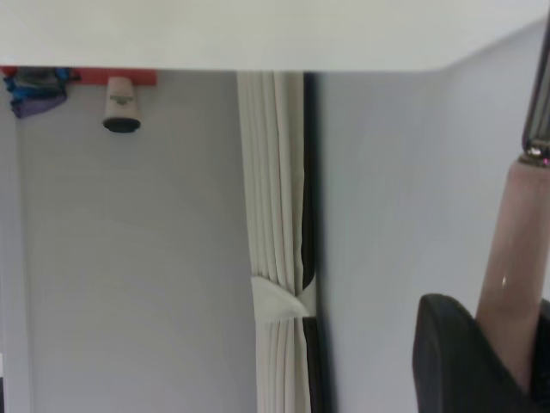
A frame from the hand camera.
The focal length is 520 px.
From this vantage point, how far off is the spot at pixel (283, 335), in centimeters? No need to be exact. Depth: 118 centimeters.
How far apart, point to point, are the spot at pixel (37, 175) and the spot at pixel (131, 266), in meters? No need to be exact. That's roughly 0.33 meters.
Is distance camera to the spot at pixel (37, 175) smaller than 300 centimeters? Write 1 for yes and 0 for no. 1
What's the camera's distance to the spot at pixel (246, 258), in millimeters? Approximately 1459 millimeters.
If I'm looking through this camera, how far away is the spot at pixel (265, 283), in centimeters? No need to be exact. Maybe 120 centimeters.
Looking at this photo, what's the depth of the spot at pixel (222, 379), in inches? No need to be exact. The depth is 57 inches.
